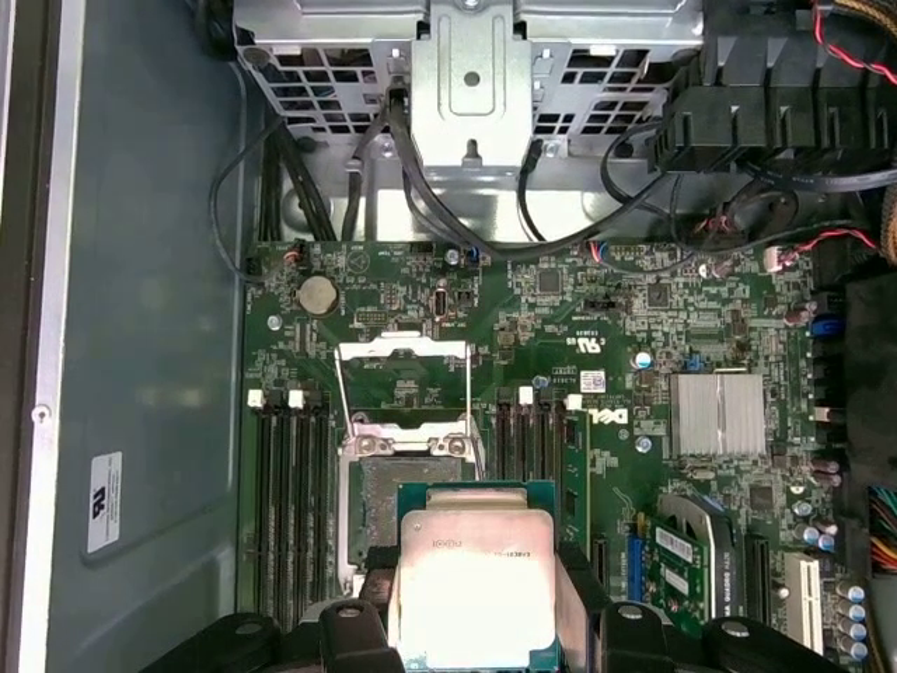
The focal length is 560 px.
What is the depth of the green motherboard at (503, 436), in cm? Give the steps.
Real size ≈ 29.9 cm
Edge pixels: (242, 433), (813, 441)
Apparent size = √((813 - 242)² + (441 - 433)²) = 571 px
Depth = focal length · real size / apparent size = 560 · 29.9 / 571 = 29.3 cm
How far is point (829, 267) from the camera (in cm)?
28.4
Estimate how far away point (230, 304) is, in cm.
28.3
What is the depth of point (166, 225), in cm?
21.9
